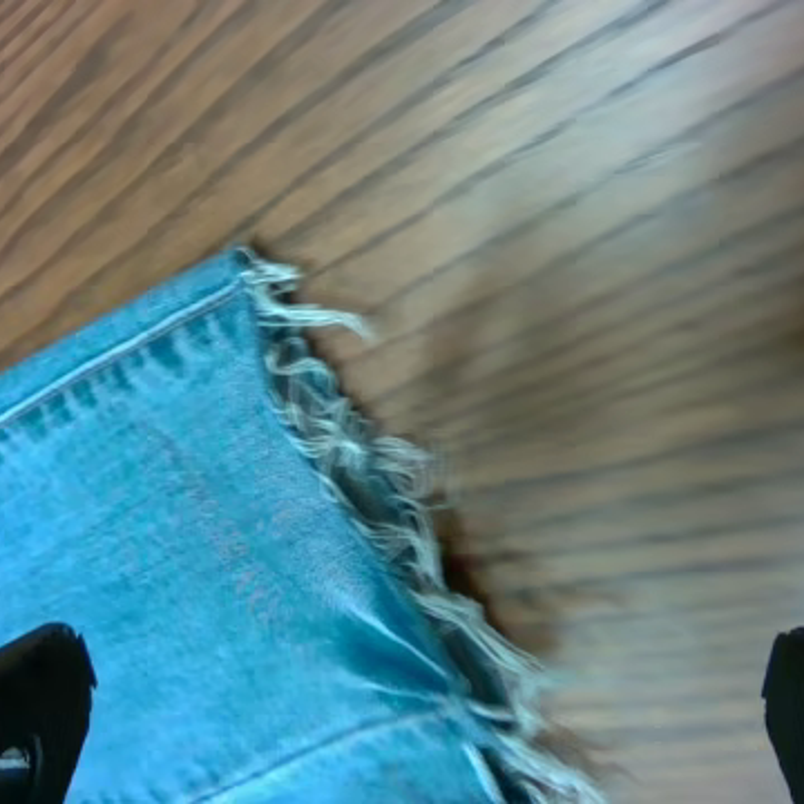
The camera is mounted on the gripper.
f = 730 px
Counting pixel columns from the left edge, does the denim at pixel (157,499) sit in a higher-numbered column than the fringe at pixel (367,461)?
no

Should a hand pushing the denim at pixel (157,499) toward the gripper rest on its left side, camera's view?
yes

